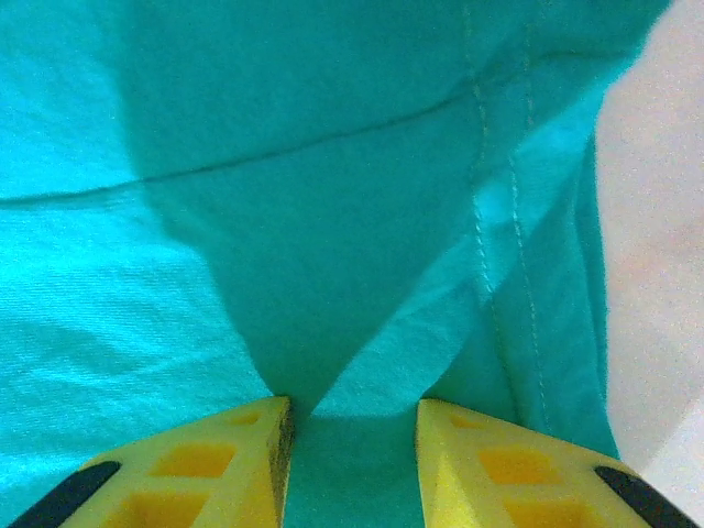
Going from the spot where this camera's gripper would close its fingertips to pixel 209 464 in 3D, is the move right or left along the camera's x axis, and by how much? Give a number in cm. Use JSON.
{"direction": "left", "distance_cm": 2.5}

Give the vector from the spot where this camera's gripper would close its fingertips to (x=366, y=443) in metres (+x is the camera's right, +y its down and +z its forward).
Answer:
(0.002, 0.005, -0.001)

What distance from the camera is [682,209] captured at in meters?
0.07

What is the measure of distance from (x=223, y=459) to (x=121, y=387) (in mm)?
31

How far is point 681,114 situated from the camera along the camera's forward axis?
69 millimetres

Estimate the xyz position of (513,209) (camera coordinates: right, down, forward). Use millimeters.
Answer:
(29, -10, 76)

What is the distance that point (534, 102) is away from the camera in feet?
0.23

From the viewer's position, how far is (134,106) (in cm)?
7.2

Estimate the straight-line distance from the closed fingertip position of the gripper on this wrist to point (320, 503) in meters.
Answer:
0.02

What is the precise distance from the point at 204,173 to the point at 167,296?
0.084 ft

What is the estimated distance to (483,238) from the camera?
7.8 cm

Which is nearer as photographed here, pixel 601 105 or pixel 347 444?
pixel 601 105

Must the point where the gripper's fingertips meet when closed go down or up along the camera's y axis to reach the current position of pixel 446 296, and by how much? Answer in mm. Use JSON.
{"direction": "up", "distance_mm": 27}

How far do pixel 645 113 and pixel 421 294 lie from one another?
1.88 inches

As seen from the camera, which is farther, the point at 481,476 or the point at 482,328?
the point at 482,328

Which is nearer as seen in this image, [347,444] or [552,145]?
[552,145]

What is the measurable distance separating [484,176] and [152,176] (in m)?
0.06

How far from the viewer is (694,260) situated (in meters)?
0.08

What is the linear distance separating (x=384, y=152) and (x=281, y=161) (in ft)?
0.06

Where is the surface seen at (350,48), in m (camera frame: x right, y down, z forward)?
(0.000, -0.035, 0.069)

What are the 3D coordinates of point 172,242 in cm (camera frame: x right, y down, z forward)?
(-3.3, -0.4, 8.0)

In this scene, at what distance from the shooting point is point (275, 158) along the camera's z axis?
75 mm

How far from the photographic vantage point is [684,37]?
0.07 m

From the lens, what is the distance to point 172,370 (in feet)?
0.29
